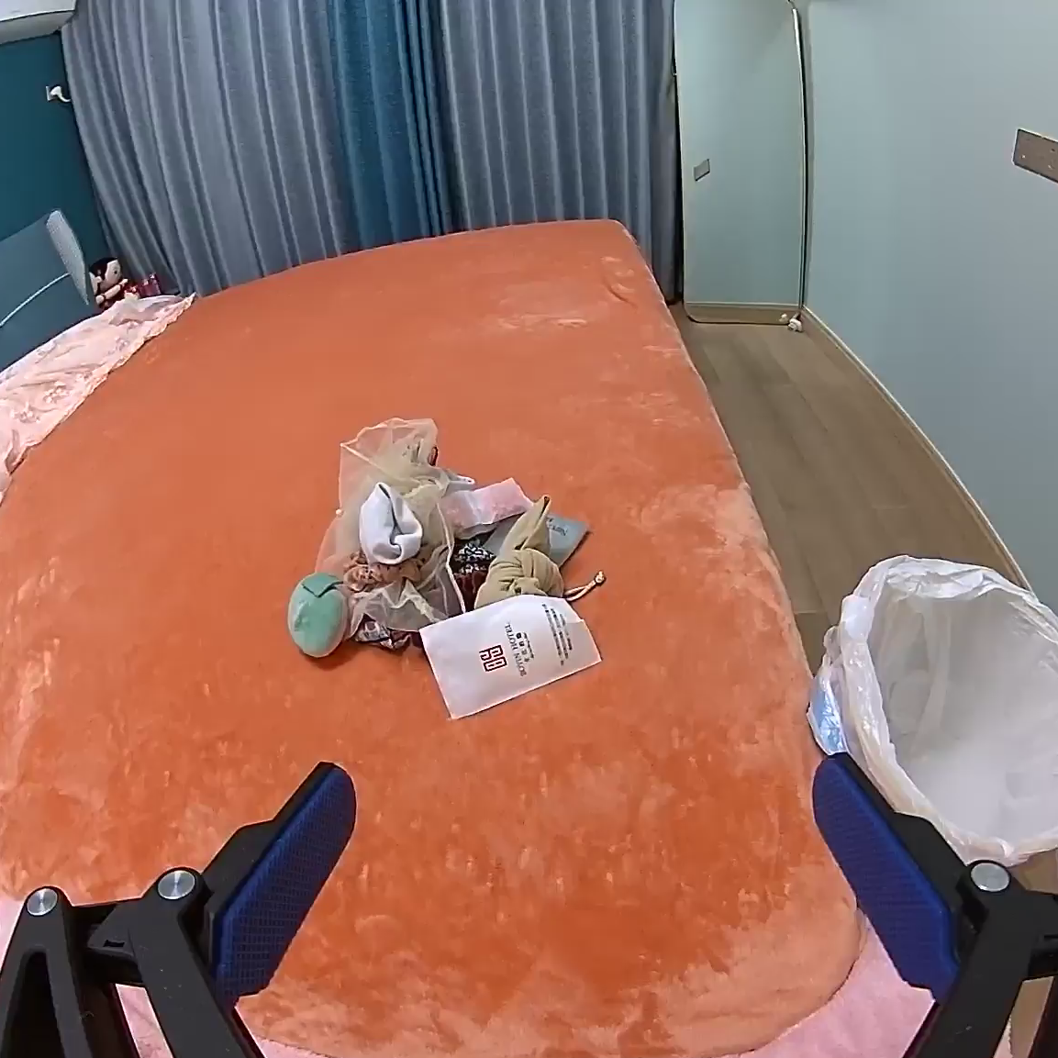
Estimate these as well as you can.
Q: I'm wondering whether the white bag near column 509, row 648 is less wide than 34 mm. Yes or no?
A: no
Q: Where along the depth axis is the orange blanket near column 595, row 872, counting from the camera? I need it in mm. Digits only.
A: 302
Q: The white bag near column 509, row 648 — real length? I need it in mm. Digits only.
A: 106
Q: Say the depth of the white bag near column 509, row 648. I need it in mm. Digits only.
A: 377
